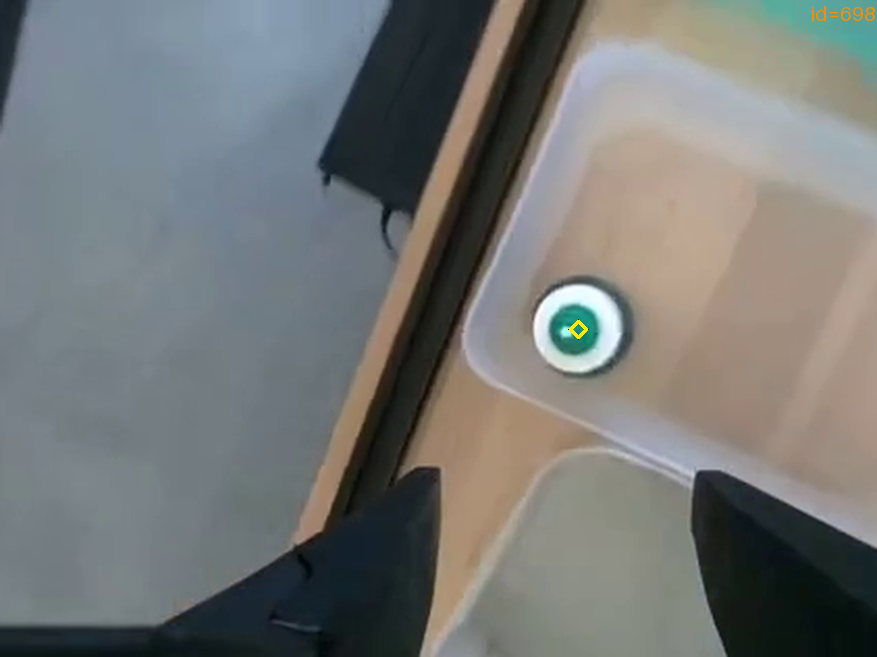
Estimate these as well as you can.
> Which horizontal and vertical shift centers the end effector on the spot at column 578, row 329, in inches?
I'd say 0.5 inches right and 0.0 inches up.
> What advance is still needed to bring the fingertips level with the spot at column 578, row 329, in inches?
3.9 inches more.
